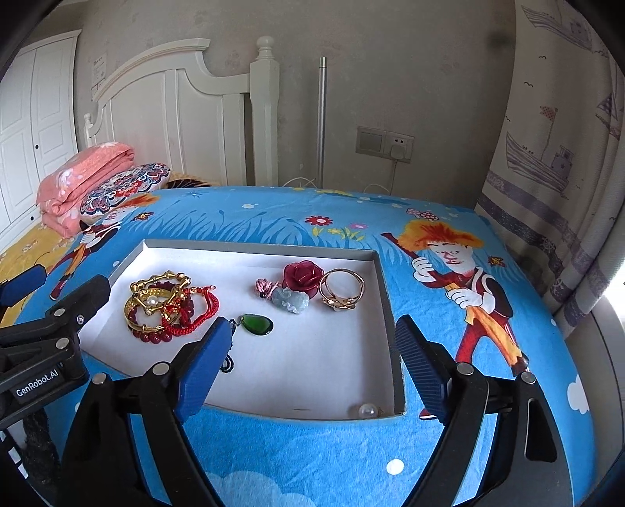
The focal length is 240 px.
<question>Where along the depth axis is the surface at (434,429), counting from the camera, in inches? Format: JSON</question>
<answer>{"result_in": 5}</answer>
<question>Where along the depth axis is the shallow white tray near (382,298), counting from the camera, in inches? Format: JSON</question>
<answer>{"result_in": 8}</answer>
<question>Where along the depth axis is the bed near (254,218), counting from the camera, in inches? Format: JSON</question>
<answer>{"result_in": 15}</answer>
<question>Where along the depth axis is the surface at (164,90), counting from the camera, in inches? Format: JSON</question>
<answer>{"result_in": 27}</answer>
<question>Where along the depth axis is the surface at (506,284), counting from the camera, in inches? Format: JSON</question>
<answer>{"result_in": 10}</answer>
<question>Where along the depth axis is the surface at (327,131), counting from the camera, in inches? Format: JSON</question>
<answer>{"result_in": 28}</answer>
